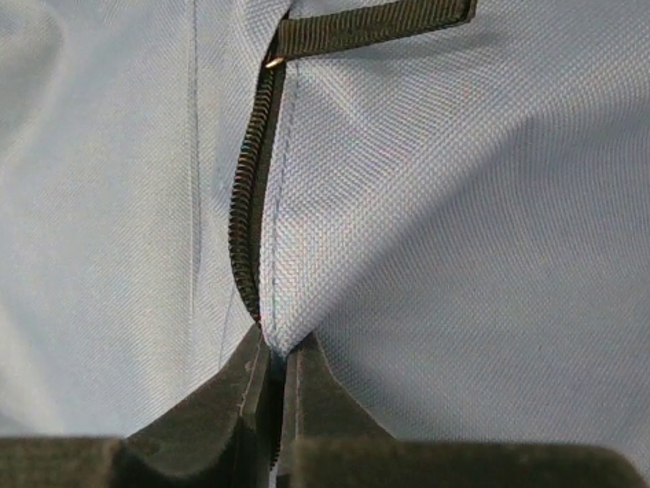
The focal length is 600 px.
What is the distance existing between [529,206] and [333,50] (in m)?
0.070

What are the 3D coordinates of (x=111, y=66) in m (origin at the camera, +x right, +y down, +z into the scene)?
(-0.076, -0.063, 0.211)

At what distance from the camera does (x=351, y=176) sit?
0.487 ft

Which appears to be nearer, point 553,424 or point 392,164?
point 392,164

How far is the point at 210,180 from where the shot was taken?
0.194 meters

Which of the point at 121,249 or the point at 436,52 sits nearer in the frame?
the point at 436,52

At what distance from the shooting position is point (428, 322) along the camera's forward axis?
0.174m

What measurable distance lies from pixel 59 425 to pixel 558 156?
211 mm

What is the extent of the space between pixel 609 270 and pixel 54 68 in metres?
0.203

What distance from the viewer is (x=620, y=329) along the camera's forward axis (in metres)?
0.187

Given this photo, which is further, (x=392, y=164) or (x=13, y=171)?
(x=13, y=171)

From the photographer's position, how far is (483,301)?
0.578 feet

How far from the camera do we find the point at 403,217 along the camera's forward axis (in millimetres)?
150

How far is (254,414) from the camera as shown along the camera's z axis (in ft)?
0.283

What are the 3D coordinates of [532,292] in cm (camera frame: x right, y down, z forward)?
(6.2, 1.4, 17.9)

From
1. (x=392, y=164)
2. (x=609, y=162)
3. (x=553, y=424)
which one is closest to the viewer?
(x=392, y=164)

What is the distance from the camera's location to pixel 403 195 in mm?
150

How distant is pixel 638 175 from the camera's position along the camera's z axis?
0.575ft

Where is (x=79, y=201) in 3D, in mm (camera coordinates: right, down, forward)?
(-91, -16, 217)

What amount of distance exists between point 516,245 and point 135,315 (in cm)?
13.2

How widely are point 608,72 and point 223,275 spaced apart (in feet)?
0.410

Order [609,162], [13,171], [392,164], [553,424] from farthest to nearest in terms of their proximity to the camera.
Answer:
[13,171]
[553,424]
[609,162]
[392,164]

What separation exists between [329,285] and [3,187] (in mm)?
156
